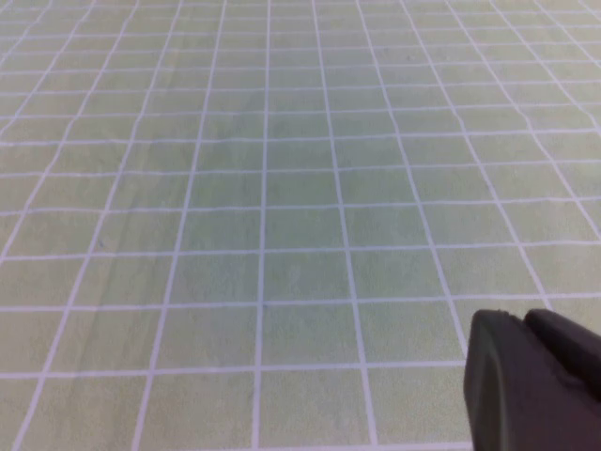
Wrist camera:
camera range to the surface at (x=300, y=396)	25.5 cm
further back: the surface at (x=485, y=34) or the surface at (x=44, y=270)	The surface at (x=485, y=34)
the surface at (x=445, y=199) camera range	36.5 cm
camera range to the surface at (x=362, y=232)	34.1 cm
